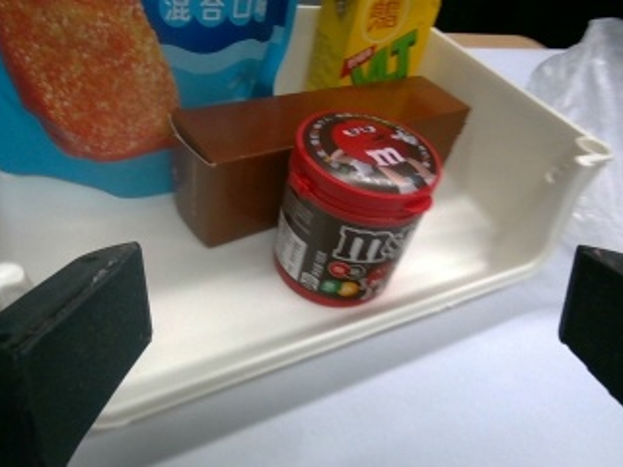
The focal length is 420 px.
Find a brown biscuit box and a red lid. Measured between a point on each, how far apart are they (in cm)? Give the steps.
Brown biscuit box: at (236, 135), depth ≈ 19.9 cm
Red lid: at (368, 162), depth ≈ 17.0 cm
Gap in the image plane ≈ 6.1 cm
Depth gap = 19.9 - 17.0 = 2.9 cm
Straight-line distance = √(gap in the image plane² + depth gap²) = √(6.1² + 2.9²) = 6.8 cm
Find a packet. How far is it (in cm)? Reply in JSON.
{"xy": [82, 69], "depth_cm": 18.2}
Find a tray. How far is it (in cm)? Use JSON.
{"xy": [236, 325], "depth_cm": 19.2}
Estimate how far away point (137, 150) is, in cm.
21.4
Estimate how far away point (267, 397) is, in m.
0.171
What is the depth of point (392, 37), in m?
0.269
